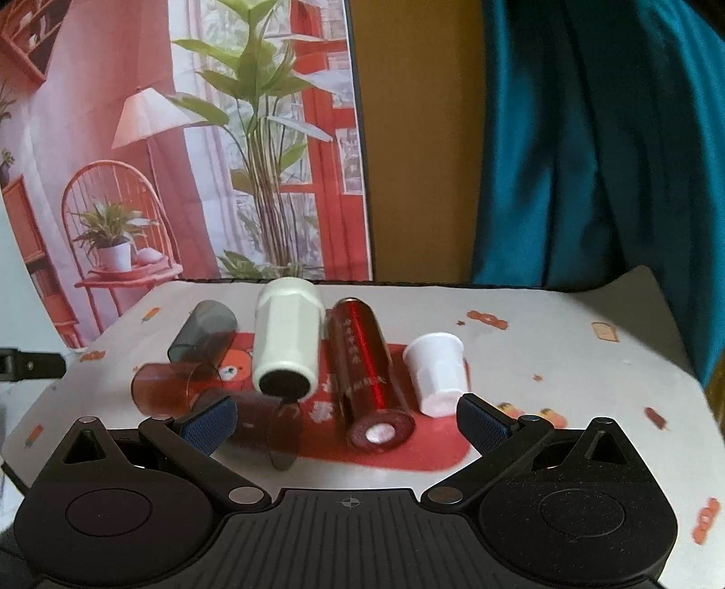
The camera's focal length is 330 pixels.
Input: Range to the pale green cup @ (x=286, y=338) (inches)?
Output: 13.6
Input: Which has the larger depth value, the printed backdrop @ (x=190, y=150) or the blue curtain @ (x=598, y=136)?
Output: printed backdrop
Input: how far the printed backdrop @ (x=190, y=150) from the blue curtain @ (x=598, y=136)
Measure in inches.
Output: 30.6
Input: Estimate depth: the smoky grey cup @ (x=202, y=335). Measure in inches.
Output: 15.9
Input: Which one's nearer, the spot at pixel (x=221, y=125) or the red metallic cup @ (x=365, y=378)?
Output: red metallic cup @ (x=365, y=378)
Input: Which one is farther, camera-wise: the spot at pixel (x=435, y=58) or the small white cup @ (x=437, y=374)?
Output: spot at pixel (x=435, y=58)
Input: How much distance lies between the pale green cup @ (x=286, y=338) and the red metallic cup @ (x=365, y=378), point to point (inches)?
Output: 3.8
